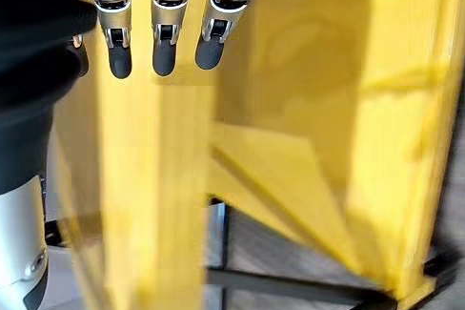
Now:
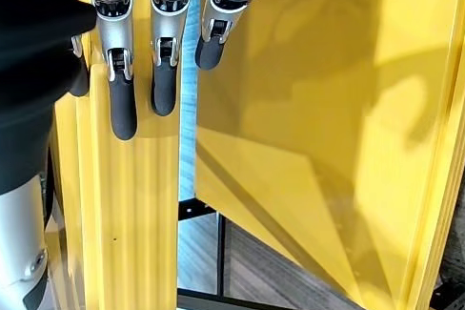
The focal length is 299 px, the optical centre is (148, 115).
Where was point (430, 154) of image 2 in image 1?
[418, 130]
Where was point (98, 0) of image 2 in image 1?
on the gripper
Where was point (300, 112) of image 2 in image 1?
[302, 101]
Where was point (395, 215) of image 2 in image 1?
[389, 187]
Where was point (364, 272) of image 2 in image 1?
[361, 243]
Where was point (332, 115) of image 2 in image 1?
[331, 102]
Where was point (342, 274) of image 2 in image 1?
[342, 246]
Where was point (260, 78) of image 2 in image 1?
[265, 72]
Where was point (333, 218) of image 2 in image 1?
[332, 196]
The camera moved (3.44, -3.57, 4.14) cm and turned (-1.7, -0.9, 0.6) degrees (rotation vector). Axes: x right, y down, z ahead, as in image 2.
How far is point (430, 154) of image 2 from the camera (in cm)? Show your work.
Same point in image 1: (418, 130)
Lens distortion: small
Without the rotation = (418, 130) rotated by (1.7, 0.9, -0.6) degrees = (426, 118)
Disparity in y = 118 - 154 = -36 px
Pixels from centre = 118 - 115 = 3 px
Depth = (focal length * move down - pixels from centre * move ahead) / disparity = (299 * (-3.57) - 3 * 4.14) / (-36) = (-1067.43 - 12.42) / (-36) = -1079.85 / (-36) = 30.0 cm
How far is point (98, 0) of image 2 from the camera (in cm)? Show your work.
Same point in image 1: it moves with the camera, so can't triangulate
Depth by eye: about 10.3 cm
